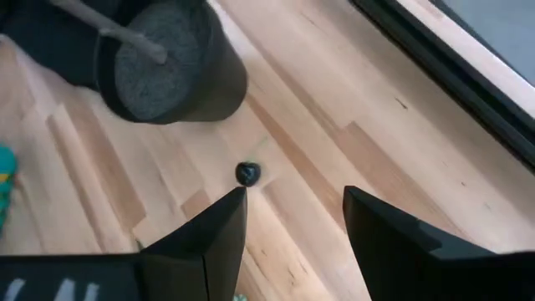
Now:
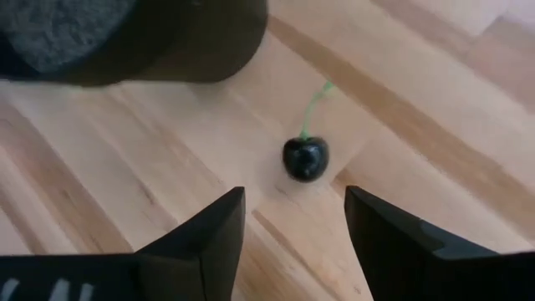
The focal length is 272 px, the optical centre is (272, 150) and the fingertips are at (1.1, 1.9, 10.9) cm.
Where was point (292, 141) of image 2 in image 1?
[241, 163]
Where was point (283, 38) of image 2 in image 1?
[252, 107]
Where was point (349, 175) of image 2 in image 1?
[270, 188]
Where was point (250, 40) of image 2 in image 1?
[235, 103]
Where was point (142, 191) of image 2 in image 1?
[158, 175]
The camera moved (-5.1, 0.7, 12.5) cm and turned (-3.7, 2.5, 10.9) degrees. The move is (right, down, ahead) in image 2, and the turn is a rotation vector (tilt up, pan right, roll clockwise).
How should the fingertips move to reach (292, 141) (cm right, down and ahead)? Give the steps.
Match in image 1: (241, 163)
Lens distortion: small
Corrected for the turn = (241, 163) rotated by (3.7, -2.5, -10.9) degrees = (230, 152)
Parallax in x = 230 - 292 = -62 px
Pixels from centre = 230 - 272 = -42 px
Depth = (focal length * move right - pixels from centre * move ahead) / parallax = (272 * (-5.1) - (-42) * 12.5) / (-62) = (-1387.2 - (-525)) / (-62) = -862.2 / (-62) = 13.9 cm
Right of the camera = (x - centre x) * depth / focal length = (292 - 272) * 13.9 / 272 = 1.0 cm
Down from the camera = (y - centre y) * depth / focal length = (141 - 150) * 13.9 / 272 = -0.5 cm
Offset = (right, down, depth) - fingertips = (1.0, -0.5, 13.9) - (1.1, 1.9, 10.9) = (-0.1, -2.4, 3.0) cm
Between the fingers? no
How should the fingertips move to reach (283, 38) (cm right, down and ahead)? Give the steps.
Match in image 1: (252, 107)
Lens distortion: small
Corrected for the turn = (252, 107) rotated by (3.7, -2.5, -10.9) degrees = (230, 94)
Parallax in y = 94 - 38 = 56 px
Pixels from centre = 94 - 150 = -56 px
Depth = (focal length * move down - pixels from centre * move ahead) / parallax = (272 * 0.7 - (-56) * 12.5) / 56 = (190.4 - (-700)) / 56 = 890.4 / 56 = 15.9 cm
Right of the camera = (x - centre x) * depth / focal length = (283 - 272) * 15.9 / 272 = 0.6 cm
Down from the camera = (y - centre y) * depth / focal length = (38 - 150) * 15.9 / 272 = -6.5 cm
Offset = (right, down, depth) - fingertips = (0.6, -6.5, 15.9) - (1.1, 1.9, 10.9) = (-0.5, -8.4, 5.0) cm
Between the fingers? no
